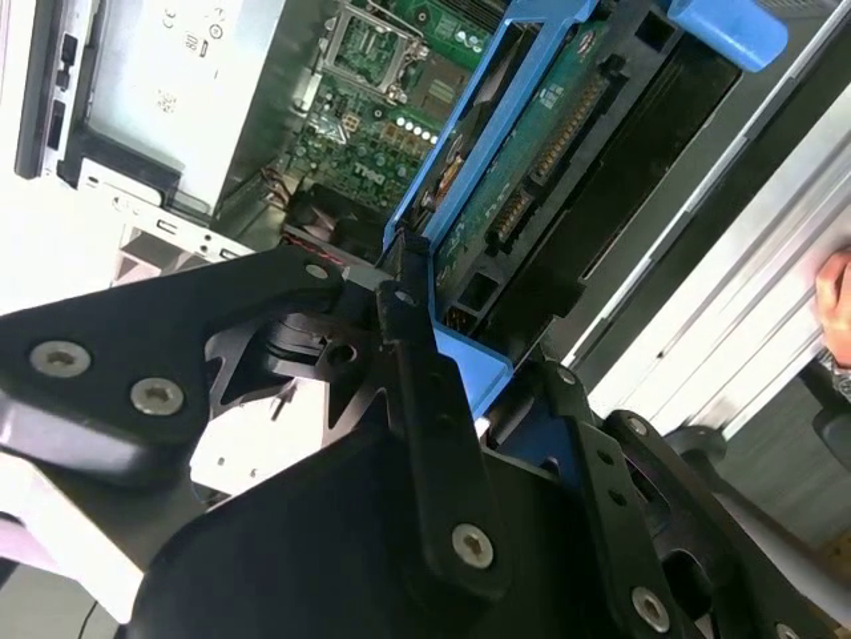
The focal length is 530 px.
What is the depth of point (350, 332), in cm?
11.6
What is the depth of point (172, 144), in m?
0.288
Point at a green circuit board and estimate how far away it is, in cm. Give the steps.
Position in the image: (497, 200)
Edge pixels: (441, 295), (607, 27)
Size in the image = √((607 − 441)² + (295 − 27)²) = 315 px
Real size ≈ 7.2 cm
Distance from the camera = focal length × real size ÷ size in the image = 530 × 7.2 ÷ 315 = 12.1 cm
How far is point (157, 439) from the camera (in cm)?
6.5
